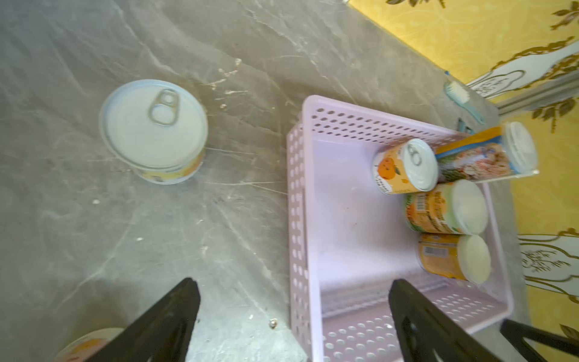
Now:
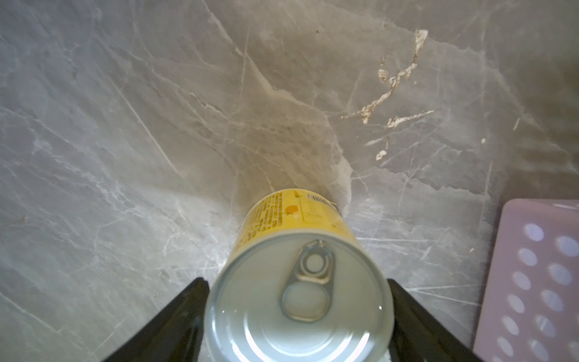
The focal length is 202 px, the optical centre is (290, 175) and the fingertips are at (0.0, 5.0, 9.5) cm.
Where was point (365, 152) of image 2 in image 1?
[214, 103]
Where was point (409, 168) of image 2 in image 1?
[238, 114]
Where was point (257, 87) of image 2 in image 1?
[150, 60]
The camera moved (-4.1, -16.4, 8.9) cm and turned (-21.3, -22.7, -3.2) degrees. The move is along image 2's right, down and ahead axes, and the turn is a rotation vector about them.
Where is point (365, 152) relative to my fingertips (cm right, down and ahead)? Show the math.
Match in image 1: (214, 103)
Lens distortion: small
Without the rotation = (214, 103) rotated by (21.3, 22.7, 3.2) degrees = (298, 6)
Shift in y = 6 - 152 = -146 px
Pixels from centre = 6 - 175 = -169 px
Depth = (focal length · move down - pixels from centre · move ahead) / shift = (202 · (-16.4) - (-169) · 8.9) / (-146) = (-3312.8 - (-1504.1)) / (-146) = -1808.7 / (-146) = 12.4 cm
Right of the camera = (x - centre x) · depth / focal length = (365 - 290) · 12.4 / 202 = 4.6 cm
Down from the camera = (y - centre y) · depth / focal length = (152 - 175) · 12.4 / 202 = -1.4 cm
Offset = (right, down, depth) - fingertips = (4.6, -1.4, 12.4) - (0.0, 5.0, 9.5) = (4.6, -6.4, 2.9) cm
Is that point where the fingertips would close? no
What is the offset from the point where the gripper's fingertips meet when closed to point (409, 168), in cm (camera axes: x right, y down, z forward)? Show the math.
Match in image 1: (238, 114)
Lens distortion: small
Without the rotation = (238, 114) rotated by (21.3, 22.7, 3.2) degrees = (325, 17)
Shift in y = 17 - 168 = -151 px
Pixels from centre = 17 - 175 = -158 px
Depth = (focal length · move down - pixels from centre · move ahead) / shift = (202 · (-16.4) - (-158) · 8.9) / (-151) = (-3312.8 - (-1406.2)) / (-151) = -1906.6 / (-151) = 12.6 cm
Right of the camera = (x - centre x) · depth / focal length = (409 - 290) · 12.6 / 202 = 7.4 cm
Down from the camera = (y - centre y) · depth / focal length = (168 - 175) · 12.6 / 202 = -0.4 cm
Offset = (right, down, depth) - fingertips = (7.4, -0.4, 12.6) - (0.0, 5.0, 9.5) = (7.4, -5.4, 3.1) cm
Is that point where the fingertips would close? no
